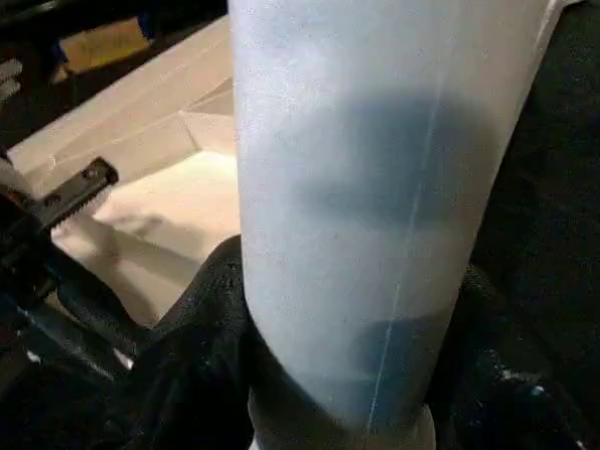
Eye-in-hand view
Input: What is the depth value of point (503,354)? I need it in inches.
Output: 2.4 inches.
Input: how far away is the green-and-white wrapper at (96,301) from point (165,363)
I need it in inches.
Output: No green-and-white wrapper in this image.
